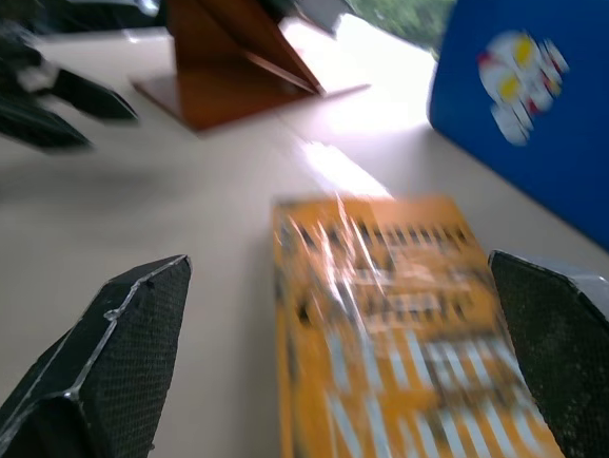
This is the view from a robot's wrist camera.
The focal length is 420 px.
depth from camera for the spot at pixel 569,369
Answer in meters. Around 0.072 m.
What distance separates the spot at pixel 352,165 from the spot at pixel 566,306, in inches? roughly 13.6 in
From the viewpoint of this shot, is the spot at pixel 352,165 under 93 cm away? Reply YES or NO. YES
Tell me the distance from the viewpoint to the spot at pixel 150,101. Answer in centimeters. Around 47.1 cm.
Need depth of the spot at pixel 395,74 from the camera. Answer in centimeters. 60.8 cm, roughly.
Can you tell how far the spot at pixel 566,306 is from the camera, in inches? I'd say 2.9 in.
